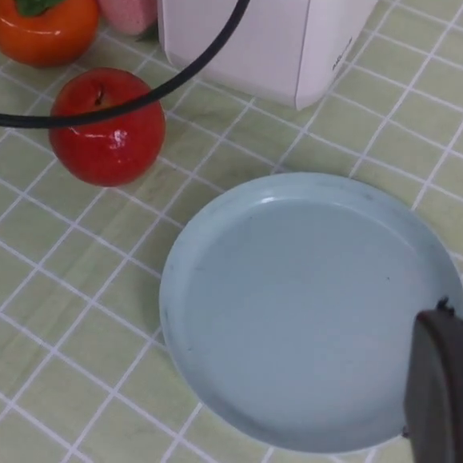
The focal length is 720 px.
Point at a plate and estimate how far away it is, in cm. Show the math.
Pixel: (308, 268)
Edges: (236, 429), (371, 187)
Span in the image = sqrt((371 - 236)^2 + (429 - 187)^2) = 277 px
Physical span ≈ 18.5 cm
Distance = focal length * physical span / span in the image = 720 * 18.5 / 277 = 48.1 cm
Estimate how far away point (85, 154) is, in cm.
48.6
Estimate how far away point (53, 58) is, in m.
0.582
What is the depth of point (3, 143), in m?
0.567
